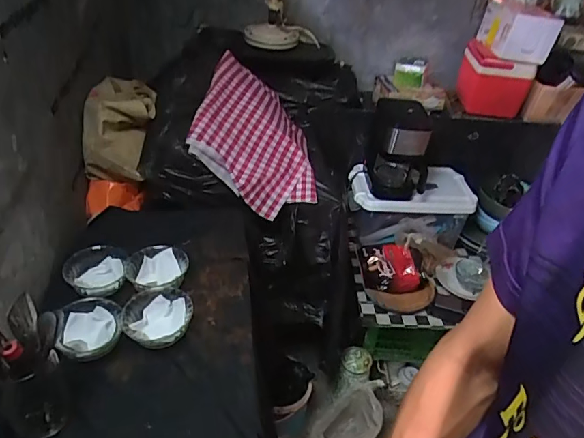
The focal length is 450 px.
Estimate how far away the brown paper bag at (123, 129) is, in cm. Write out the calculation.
Edges: (117, 78), (117, 180)
Real span ≈ 25.5 cm
Span in the image = 180 - 78 = 102 px
Distance = focal length · real span / span in the image = 450 · 25.5 / 102 = 112.5 cm
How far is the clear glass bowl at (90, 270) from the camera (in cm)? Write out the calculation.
Edges: (62, 271), (125, 271)
Real span ≈ 11.3 cm
Span in the image = 125 - 62 = 63 px
Distance = focal length · real span / span in the image = 450 · 11.3 / 63 = 80.7 cm
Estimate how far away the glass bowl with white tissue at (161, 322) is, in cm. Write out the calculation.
Edges: (121, 315), (193, 315)
Real span ≈ 11.8 cm
Span in the image = 193 - 121 = 72 px
Distance = focal length · real span / span in the image = 450 · 11.8 / 72 = 73.8 cm
